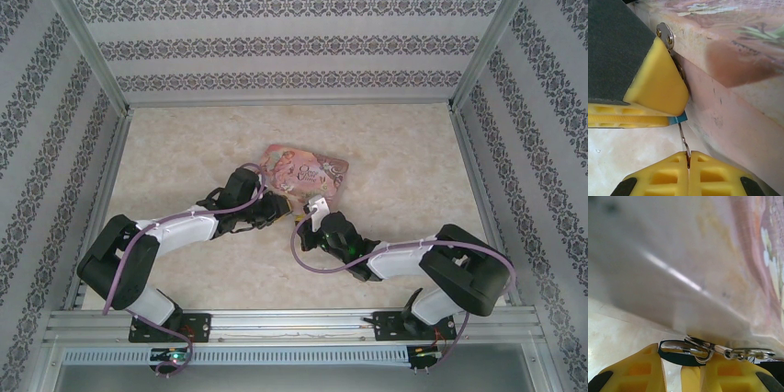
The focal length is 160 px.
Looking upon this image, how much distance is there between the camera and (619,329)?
151 mm

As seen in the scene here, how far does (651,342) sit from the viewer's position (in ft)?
0.61

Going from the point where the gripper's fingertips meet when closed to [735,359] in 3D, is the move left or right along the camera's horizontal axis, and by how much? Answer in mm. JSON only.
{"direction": "right", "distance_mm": 24}

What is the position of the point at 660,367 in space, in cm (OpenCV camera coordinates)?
(-1.0, 3.1, 6.6)

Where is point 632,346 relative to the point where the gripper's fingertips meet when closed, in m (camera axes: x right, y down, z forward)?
(-0.055, 0.020, 0.073)

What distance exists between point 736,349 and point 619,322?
116 millimetres

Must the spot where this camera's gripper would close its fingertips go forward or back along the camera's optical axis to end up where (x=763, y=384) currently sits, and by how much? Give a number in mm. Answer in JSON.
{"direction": "back", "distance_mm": 37}

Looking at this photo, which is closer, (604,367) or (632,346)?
(604,367)

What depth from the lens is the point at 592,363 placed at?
0.444 feet

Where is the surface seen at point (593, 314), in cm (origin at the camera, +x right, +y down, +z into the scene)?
(-7.6, 1.7, 13.0)

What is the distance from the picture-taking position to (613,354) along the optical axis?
150mm

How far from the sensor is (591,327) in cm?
13.0

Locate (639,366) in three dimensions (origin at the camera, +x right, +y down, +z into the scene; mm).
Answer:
(-20, 32, 70)

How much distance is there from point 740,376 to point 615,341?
0.13m

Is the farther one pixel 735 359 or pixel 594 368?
pixel 594 368

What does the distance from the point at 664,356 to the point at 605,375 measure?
0.088 ft

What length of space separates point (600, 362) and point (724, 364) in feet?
0.40

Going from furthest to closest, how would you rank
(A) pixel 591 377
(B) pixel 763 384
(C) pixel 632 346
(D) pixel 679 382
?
(D) pixel 679 382
(C) pixel 632 346
(A) pixel 591 377
(B) pixel 763 384

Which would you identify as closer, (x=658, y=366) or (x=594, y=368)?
(x=658, y=366)

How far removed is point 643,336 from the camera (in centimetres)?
17.7

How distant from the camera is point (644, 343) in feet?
0.59

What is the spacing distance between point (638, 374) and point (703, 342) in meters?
0.03

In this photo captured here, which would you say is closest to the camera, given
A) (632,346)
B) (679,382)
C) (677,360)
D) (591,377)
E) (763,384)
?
(763,384)

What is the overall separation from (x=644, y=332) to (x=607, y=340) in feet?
0.14

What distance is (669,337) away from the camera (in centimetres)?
21.1

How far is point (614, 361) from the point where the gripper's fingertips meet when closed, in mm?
95

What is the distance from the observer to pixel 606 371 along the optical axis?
62mm
